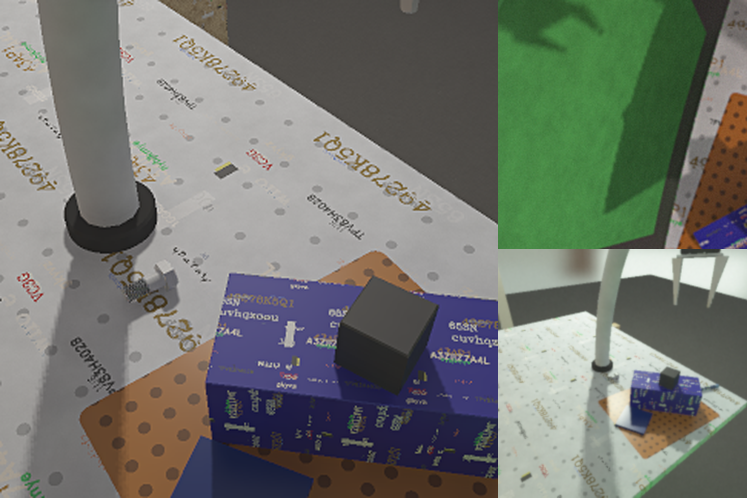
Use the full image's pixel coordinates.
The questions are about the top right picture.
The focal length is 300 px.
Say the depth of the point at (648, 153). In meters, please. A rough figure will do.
Depth: 1.14 m.
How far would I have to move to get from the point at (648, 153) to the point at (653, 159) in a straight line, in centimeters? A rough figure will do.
Looks like 6 cm.
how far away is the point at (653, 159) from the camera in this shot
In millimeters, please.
It's about 1193 mm away.
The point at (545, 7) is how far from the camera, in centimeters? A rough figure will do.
Somewhere near 59 cm.
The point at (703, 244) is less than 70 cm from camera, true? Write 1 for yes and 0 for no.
1
